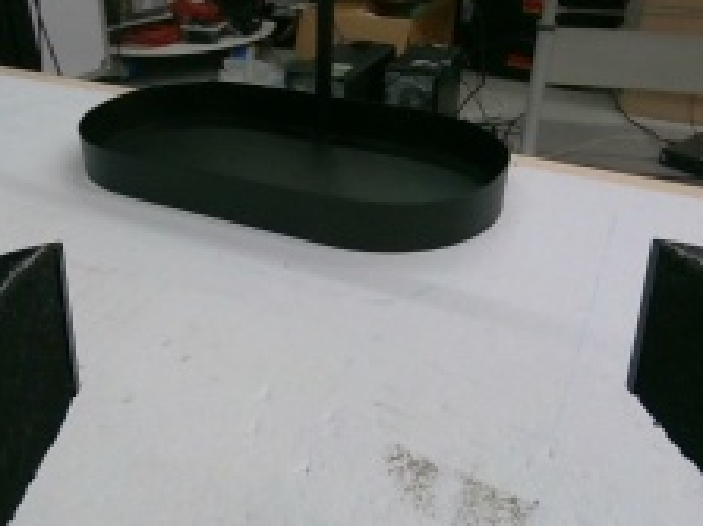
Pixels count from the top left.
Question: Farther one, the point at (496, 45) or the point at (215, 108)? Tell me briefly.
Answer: The point at (496, 45) is deeper.

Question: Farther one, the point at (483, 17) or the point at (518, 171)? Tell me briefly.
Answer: The point at (483, 17) is deeper.

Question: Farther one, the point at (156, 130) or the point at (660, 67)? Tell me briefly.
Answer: The point at (660, 67) is deeper.

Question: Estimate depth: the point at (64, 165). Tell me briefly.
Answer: The camera is 46.7 centimeters from the point at (64, 165).

